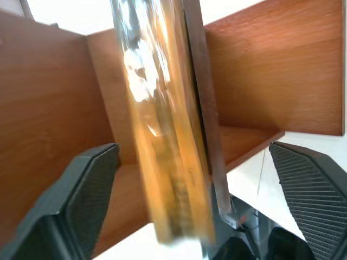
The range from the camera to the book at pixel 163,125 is 0.094 m.
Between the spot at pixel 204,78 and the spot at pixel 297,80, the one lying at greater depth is the spot at pixel 297,80.
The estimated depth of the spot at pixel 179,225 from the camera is 0.103 m.
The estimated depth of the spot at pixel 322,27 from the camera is 0.210 m.
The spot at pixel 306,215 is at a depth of 0.079 m.
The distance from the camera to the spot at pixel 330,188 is 0.067 m.
